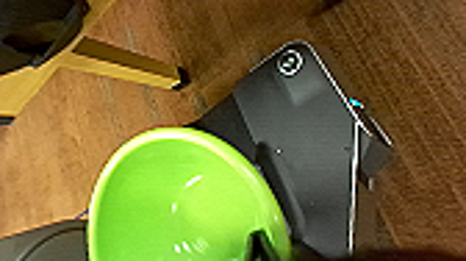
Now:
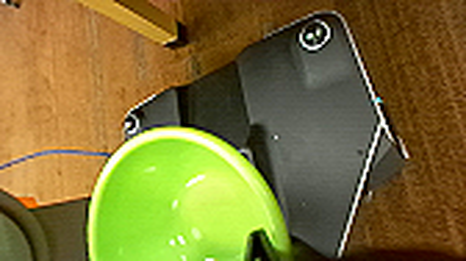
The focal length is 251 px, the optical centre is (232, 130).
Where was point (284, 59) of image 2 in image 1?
[271, 85]
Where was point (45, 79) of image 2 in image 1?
[72, 138]
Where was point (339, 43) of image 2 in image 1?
[311, 66]
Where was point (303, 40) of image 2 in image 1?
[282, 68]
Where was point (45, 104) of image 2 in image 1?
[76, 160]
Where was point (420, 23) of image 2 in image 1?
[383, 25]
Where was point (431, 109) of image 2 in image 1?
[412, 96]
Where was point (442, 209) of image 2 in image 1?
[446, 183]
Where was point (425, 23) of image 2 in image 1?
[388, 25]
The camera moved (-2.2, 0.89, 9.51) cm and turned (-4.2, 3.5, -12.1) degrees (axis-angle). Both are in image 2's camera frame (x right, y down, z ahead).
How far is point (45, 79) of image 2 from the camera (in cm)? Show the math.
Match in image 1: (72, 138)
Lens distortion: small
Without the rotation = (72, 138) rotated by (4.2, -3.5, 12.1) degrees = (53, 83)
Shift in x = 53 - 45 = 8 px, too small to triangulate
Estimated depth ≈ 155.5 cm
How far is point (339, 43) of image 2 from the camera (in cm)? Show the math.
Match in image 1: (311, 66)
Lens distortion: small
Without the rotation = (311, 66) rotated by (4.2, -3.5, 12.1) degrees = (309, 64)
Shift in x = 309 - 339 = -30 px
Pixels from centre = 309 - 232 = 77 px
Depth = (focal length × move right - pixels from centre × move ahead) / shift = (251 × (-2.2) - 77 × 9.51) / (-30) = (-552.2 - 732.27) / (-30) = -1284.47 / (-30) = 42.8 cm
